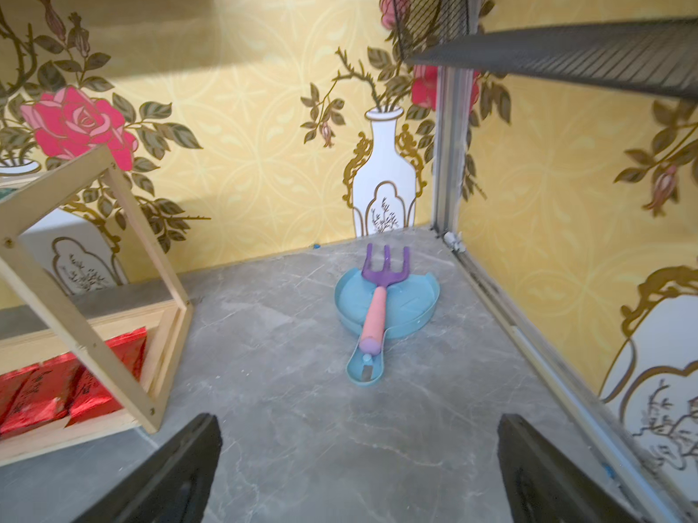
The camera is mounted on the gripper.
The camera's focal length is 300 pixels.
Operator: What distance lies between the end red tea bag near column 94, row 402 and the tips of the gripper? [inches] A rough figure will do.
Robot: 14
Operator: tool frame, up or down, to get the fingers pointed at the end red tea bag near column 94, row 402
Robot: down
